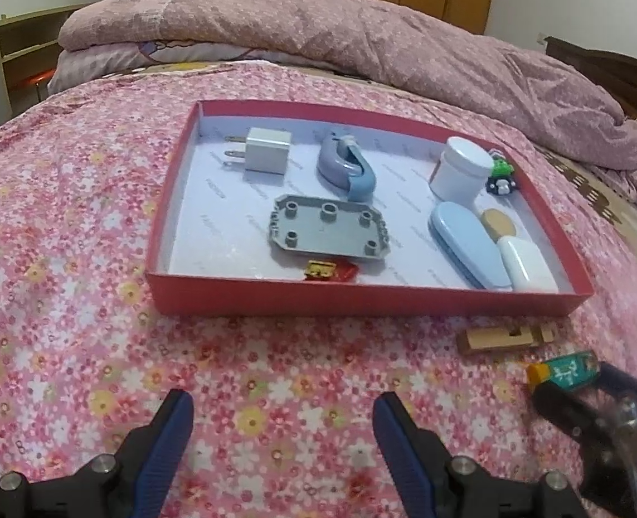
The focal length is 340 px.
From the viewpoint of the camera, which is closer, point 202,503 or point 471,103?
point 202,503

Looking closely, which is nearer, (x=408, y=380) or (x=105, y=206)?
(x=408, y=380)

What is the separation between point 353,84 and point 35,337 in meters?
0.522

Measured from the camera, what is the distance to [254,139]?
211 mm

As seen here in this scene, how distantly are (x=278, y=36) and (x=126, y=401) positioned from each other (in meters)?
0.716

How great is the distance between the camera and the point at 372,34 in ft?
2.077

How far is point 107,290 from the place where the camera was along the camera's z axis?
0.496ft

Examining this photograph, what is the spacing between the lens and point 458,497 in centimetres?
6.2

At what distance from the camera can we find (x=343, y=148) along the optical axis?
239 millimetres

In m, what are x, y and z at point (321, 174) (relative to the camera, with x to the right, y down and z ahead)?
(0.003, -0.060, 0.239)

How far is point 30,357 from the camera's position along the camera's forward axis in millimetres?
119

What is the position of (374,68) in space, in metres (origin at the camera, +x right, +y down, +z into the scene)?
(0.128, -0.411, 0.646)

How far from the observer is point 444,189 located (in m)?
0.247

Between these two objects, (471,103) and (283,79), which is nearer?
(283,79)

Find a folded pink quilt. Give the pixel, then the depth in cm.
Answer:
(351, 33), 61.6 cm

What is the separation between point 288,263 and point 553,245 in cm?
21.6

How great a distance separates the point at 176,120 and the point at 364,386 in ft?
0.922

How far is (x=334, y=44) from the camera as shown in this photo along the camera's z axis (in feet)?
2.024
